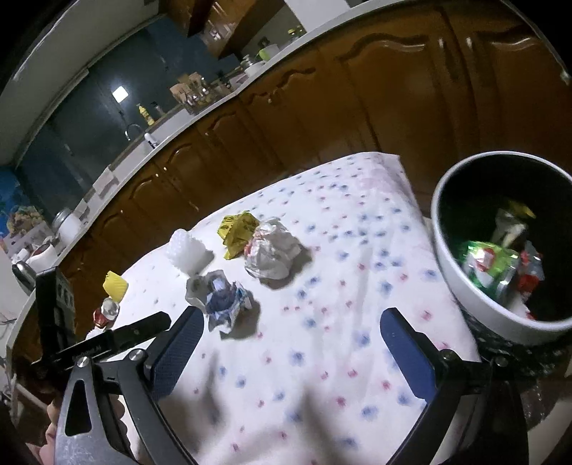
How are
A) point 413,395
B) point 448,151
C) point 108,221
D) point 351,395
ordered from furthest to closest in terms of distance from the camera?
1. point 108,221
2. point 448,151
3. point 351,395
4. point 413,395

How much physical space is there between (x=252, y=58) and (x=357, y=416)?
1.74 m

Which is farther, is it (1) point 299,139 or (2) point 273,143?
(2) point 273,143

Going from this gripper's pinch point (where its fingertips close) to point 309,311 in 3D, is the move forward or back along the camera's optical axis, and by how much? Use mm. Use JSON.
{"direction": "forward", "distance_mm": 55}

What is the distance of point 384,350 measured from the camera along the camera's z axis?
129mm

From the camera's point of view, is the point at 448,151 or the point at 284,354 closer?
the point at 284,354

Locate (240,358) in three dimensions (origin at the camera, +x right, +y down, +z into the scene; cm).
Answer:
(-4.8, 10.4, 18.2)

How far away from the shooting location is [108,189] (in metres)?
1.36

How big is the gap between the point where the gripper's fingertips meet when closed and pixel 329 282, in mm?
73

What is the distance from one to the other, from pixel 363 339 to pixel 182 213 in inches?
57.18

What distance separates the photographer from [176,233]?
0.32m

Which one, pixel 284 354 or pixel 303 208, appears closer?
pixel 284 354

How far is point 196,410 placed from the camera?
6.08 inches

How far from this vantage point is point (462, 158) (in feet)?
1.41

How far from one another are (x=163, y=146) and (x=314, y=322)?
1.41 meters

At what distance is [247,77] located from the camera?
4.273 feet

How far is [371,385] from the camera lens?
4.57 inches

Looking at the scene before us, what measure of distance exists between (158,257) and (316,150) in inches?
34.81

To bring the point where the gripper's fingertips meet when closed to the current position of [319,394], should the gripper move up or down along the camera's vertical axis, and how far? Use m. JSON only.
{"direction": "down", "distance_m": 0.066}

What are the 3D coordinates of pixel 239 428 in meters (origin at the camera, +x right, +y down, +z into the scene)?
(-0.041, 0.145, 0.127)

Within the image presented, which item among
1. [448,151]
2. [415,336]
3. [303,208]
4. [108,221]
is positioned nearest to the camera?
[415,336]

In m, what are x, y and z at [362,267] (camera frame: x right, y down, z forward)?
(0.062, 0.018, 0.186)

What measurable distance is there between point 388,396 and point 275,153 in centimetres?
157.1

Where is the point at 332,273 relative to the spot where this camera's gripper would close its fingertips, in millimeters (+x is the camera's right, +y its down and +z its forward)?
(36, -12, 70)

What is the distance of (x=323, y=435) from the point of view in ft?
0.34

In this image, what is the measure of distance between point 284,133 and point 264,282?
114.3cm

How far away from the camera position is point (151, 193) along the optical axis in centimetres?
118.5
